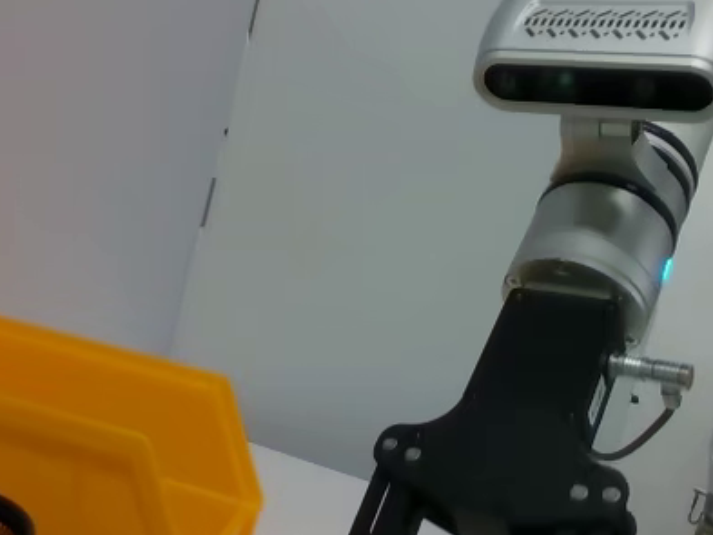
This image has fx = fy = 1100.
So how far away from us is pixel [155, 483] in this picture, in centimetres?
45.3 cm

Compute the depth of pixel [396, 283] in camera coordinates. In centimetres, please.
92.7 cm

Give the depth of pixel [245, 189] relative to the camera. In centimetres, please.
93.3 cm

What is the depth value of pixel [390, 95], in centimetres?
90.9 cm

How far is pixel [155, 483] located from pixel [338, 423], in centimetres?
49.8 cm

Estimate how far from the lens pixel [4, 82] is. In centimetres, please.
63.3 cm

How far away does pixel [338, 423] sit from the point where this was shot, in centimetres?
94.5 cm

